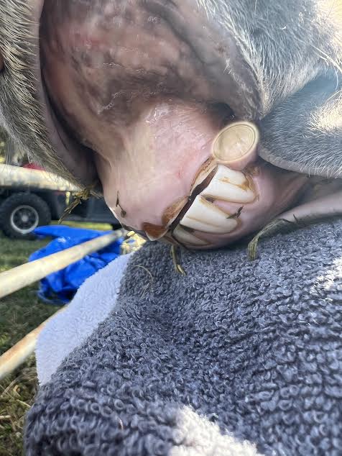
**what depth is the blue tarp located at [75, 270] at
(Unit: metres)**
Depth: 3.785 metres.

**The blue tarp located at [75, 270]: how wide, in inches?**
Just about 25.6 inches.

